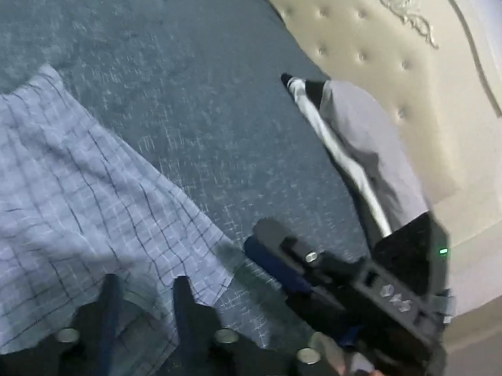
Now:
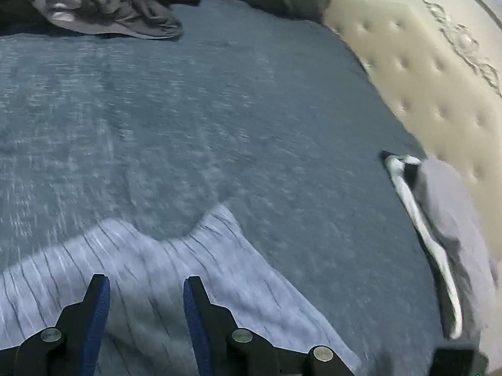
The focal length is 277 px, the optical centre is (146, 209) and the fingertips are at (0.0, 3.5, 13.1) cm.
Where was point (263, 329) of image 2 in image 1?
[82, 180]
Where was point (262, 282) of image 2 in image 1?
[87, 136]
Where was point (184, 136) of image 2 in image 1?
[33, 25]
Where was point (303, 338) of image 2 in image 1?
[147, 205]
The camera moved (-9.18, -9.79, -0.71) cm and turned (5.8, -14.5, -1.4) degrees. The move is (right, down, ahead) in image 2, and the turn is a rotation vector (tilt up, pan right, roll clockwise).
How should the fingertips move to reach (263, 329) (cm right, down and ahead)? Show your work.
Same point in image 1: (82, 180)
Lens distortion: too large to triangulate
Depth ~ 19.8 cm
Right of the camera ~ 9.6 cm
Down from the camera ~ 9.9 cm
From the fingertips = (right, down, depth) - fingertips = (9.6, 9.9, 19.8) - (0.0, 3.5, 13.1) = (9.6, 6.4, 6.7) cm
Is that point where the fingertips would close? no
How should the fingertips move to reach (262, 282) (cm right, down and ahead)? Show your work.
Same point in image 1: (87, 136)
Lens distortion: too large to triangulate
Depth ~ 21.8 cm
Right of the camera ~ 10.0 cm
Down from the camera ~ 6.3 cm
From the fingertips = (right, down, depth) - fingertips = (10.0, 6.3, 21.8) - (0.0, 3.5, 13.1) = (10.0, 2.8, 8.7) cm
Is that point where the fingertips would close? no
